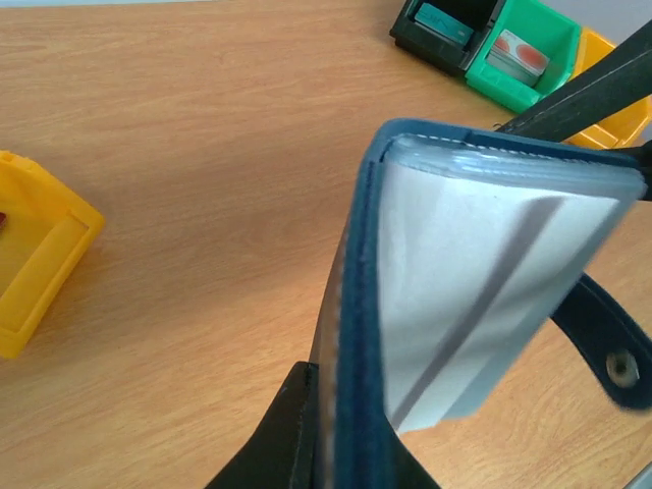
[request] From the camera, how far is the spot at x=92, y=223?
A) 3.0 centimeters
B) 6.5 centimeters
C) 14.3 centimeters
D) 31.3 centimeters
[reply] D)
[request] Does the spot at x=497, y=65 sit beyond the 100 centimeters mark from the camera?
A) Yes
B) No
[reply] B)
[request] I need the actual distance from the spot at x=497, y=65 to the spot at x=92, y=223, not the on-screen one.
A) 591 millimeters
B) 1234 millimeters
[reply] A)
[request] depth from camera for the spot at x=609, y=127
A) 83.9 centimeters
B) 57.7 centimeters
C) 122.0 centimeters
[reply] B)
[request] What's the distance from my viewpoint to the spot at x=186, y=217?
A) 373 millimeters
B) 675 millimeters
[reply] A)
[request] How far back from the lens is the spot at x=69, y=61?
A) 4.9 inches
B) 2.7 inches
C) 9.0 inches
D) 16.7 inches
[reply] D)
